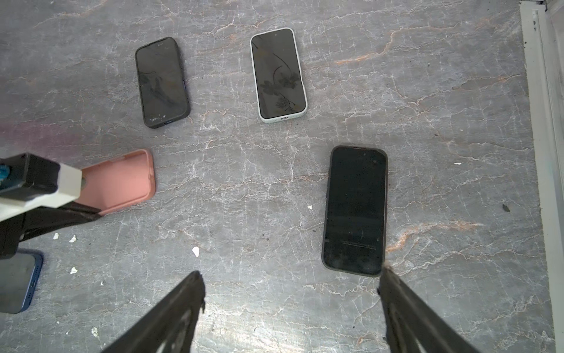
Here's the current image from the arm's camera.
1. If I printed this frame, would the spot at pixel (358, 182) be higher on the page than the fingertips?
Yes.
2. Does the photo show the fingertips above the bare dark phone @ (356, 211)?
No.
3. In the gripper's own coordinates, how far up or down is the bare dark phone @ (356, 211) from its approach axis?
You'd move 7.1 centimeters down.
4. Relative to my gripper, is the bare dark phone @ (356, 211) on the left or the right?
That's right.
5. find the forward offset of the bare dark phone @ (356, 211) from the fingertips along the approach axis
Approx. 14.2 centimeters.
